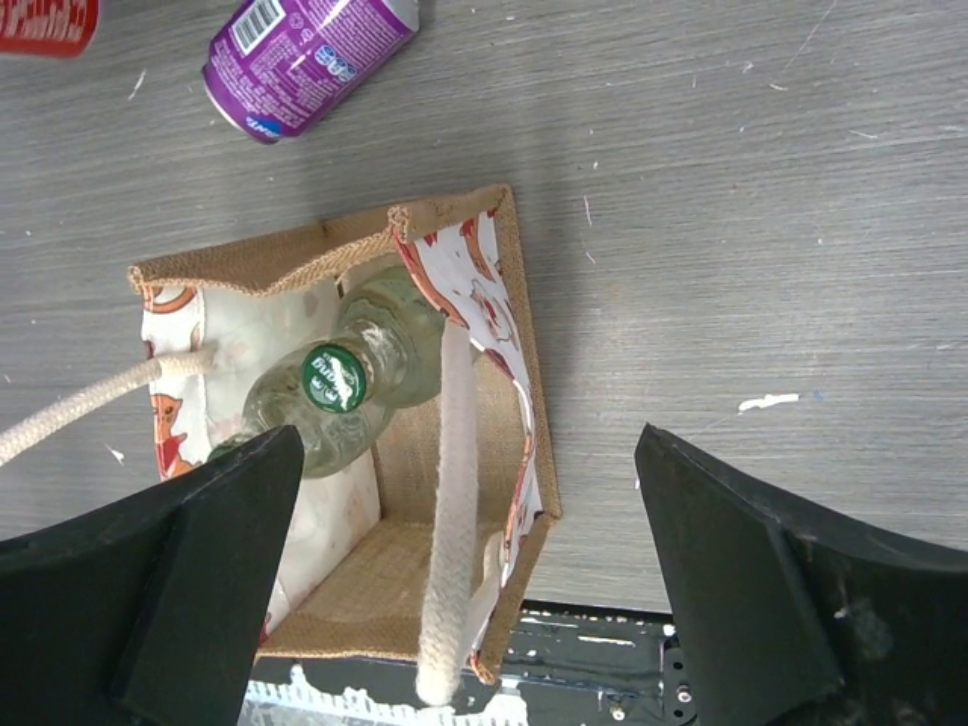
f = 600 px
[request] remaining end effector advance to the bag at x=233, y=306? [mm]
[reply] 133 mm
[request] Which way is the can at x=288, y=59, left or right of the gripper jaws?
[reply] left
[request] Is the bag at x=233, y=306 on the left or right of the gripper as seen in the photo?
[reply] left
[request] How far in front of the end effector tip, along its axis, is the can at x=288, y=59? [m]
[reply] 0.228 m
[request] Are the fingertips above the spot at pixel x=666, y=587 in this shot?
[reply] yes
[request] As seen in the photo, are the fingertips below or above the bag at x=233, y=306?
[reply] below
